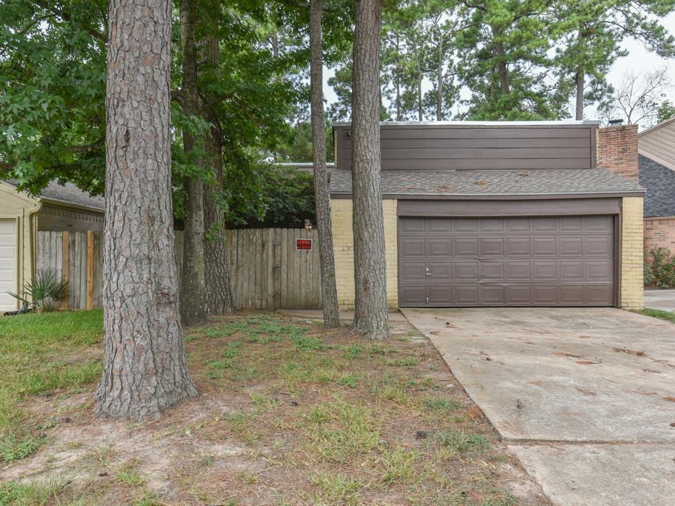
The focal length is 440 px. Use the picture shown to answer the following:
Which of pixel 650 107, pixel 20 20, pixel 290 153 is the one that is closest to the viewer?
pixel 20 20

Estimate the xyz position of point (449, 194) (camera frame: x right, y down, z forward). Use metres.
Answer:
(2.42, -1.27, 9.54)

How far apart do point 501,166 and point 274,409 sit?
9617 millimetres

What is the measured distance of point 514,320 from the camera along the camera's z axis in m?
8.08

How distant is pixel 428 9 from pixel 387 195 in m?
16.8

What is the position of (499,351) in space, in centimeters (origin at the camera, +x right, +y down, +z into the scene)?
(199, 121, 538)

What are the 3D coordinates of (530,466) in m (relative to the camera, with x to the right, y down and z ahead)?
(1.15, 1.27, 2.61)

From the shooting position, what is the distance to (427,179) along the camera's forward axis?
10.4m

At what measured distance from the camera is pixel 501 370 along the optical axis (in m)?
4.54

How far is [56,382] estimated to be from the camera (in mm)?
4111

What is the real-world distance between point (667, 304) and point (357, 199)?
863 cm

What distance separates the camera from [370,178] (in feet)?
20.0

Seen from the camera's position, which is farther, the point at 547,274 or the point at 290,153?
the point at 290,153

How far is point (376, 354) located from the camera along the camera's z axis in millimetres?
5142

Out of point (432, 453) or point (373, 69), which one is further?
point (373, 69)

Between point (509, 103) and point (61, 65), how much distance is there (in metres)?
21.4

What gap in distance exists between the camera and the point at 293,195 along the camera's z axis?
12.3 m

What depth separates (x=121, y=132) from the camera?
11.2ft

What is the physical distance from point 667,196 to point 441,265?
36.2ft

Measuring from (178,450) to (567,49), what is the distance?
2487cm

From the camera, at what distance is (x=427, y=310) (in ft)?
30.8

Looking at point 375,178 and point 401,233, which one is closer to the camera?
point 375,178

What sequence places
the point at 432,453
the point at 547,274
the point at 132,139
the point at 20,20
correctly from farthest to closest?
the point at 547,274 > the point at 20,20 > the point at 132,139 > the point at 432,453
